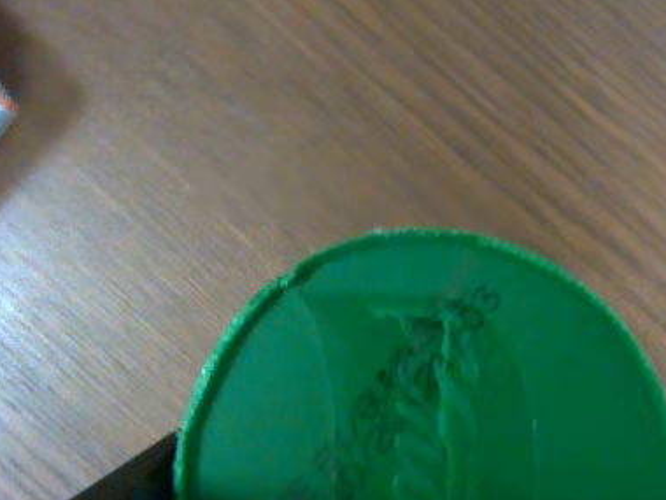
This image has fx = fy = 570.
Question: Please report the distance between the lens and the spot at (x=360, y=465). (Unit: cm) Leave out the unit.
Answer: 7.0

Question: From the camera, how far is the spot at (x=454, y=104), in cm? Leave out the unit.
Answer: 15.9

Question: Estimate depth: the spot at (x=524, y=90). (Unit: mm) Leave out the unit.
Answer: 156

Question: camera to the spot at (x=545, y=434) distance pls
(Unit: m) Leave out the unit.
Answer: 0.068

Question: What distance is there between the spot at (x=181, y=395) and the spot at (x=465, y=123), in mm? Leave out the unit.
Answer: 110

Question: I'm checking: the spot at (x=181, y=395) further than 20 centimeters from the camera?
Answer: Nope.

